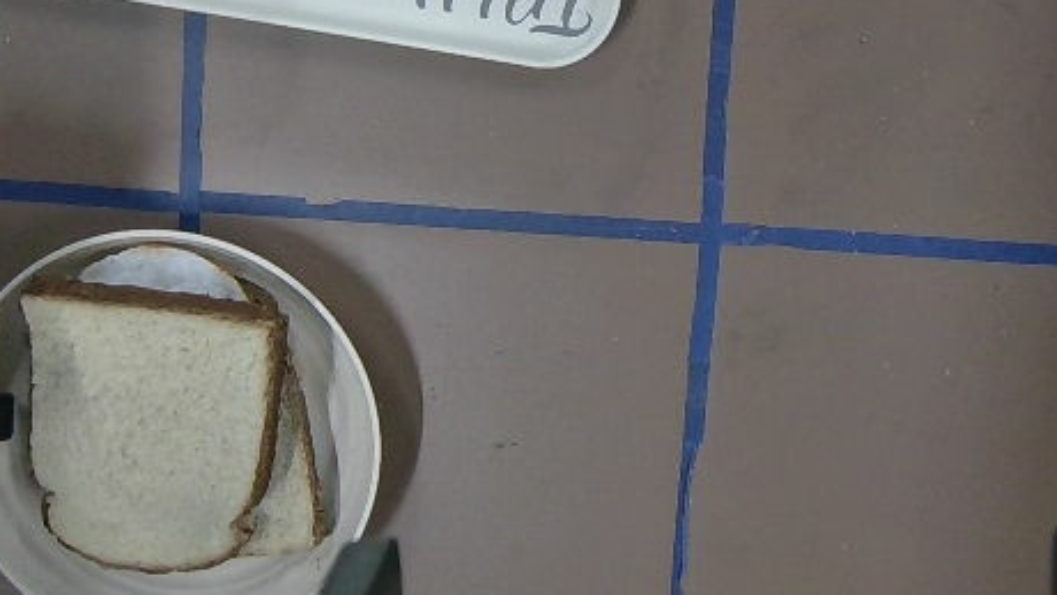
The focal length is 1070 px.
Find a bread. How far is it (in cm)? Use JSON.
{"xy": [155, 435], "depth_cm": 47.4}
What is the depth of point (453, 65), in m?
0.496
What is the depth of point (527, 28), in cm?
49.1
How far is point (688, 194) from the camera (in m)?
0.502
